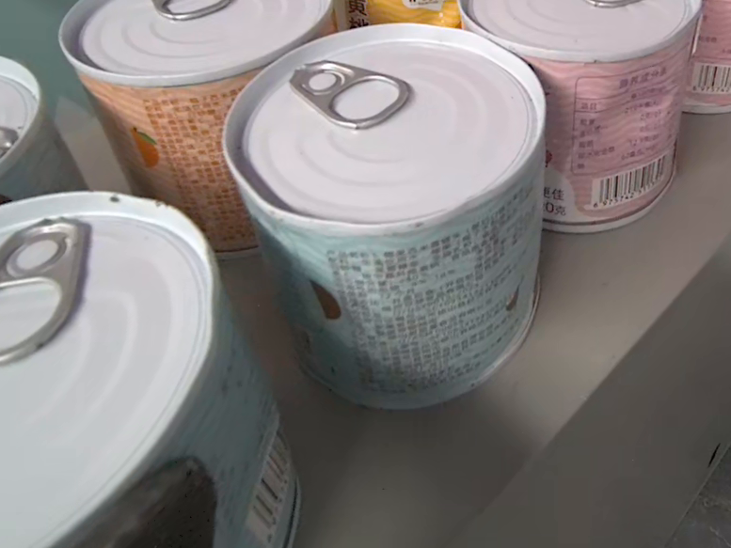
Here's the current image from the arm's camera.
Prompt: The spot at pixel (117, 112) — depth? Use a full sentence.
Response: The camera is separated from the spot at pixel (117, 112) by 7.3 in.

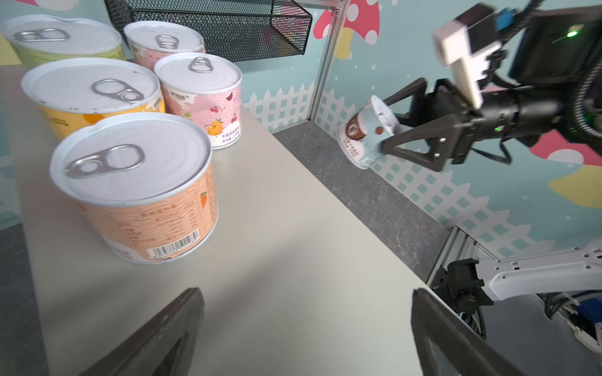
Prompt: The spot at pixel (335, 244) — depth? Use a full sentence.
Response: The camera is separated from the spot at pixel (335, 244) by 7.3 in.

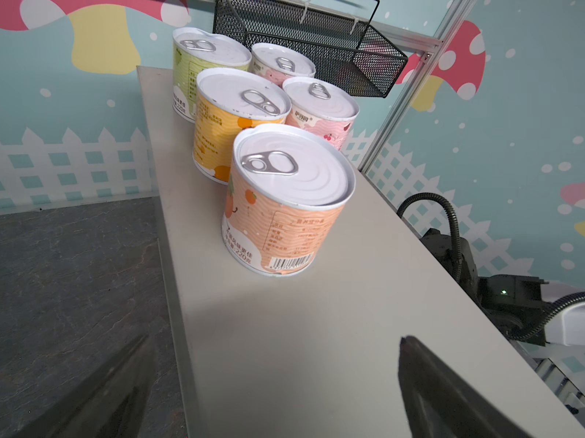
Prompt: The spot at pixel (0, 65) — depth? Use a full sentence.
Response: The camera is separated from the spot at pixel (0, 65) by 13.6 in.

